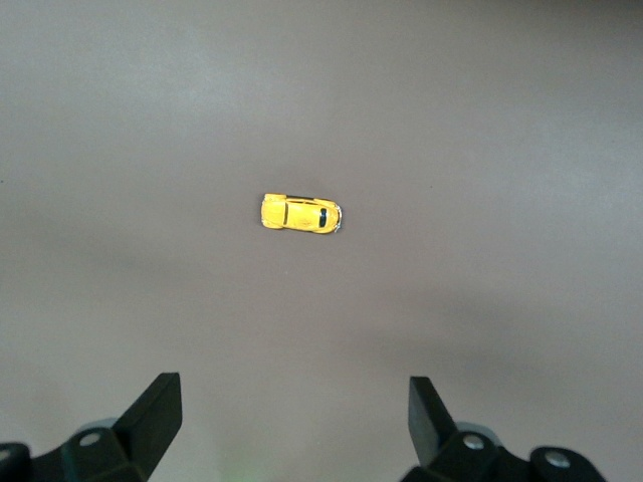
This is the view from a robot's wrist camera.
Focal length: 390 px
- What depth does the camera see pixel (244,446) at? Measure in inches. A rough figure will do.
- roughly 25 in
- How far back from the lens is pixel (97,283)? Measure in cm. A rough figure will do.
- roughly 59 cm
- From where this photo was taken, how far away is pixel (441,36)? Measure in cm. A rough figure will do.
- roughly 50 cm
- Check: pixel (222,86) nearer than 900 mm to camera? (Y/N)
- Y
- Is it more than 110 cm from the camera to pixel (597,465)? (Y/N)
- N
